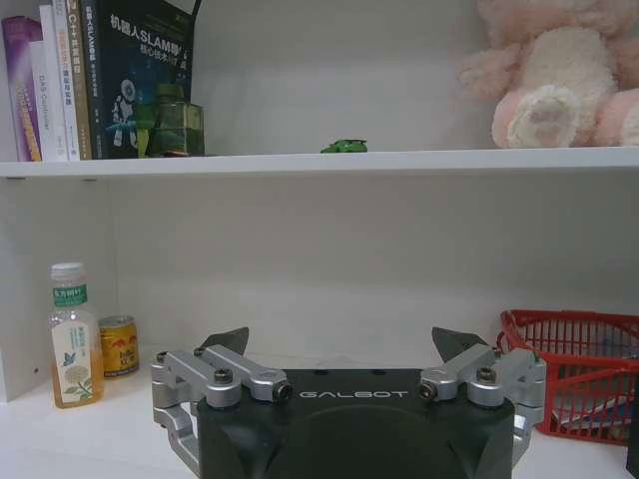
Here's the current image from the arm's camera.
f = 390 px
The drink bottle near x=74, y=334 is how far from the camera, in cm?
54.4 cm
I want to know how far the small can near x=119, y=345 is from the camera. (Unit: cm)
63.1 cm
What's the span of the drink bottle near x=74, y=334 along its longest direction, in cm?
20.6 cm
